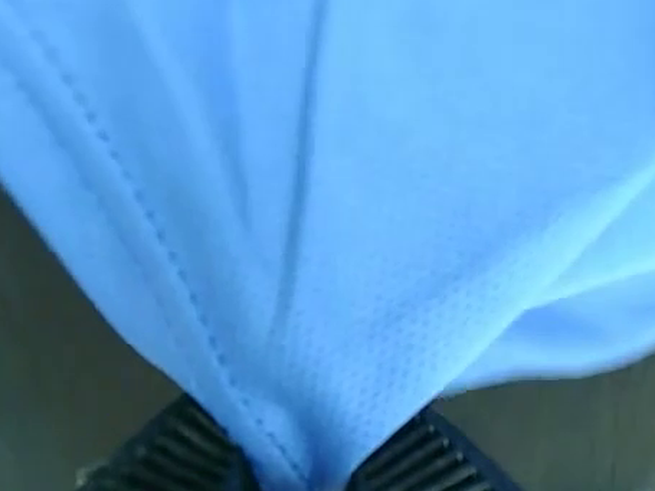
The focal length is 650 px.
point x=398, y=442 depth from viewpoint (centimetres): 10.0
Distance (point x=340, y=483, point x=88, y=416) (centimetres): 13.5
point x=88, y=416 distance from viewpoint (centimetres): 20.9
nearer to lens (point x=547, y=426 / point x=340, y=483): point x=340, y=483
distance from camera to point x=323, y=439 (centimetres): 10.2
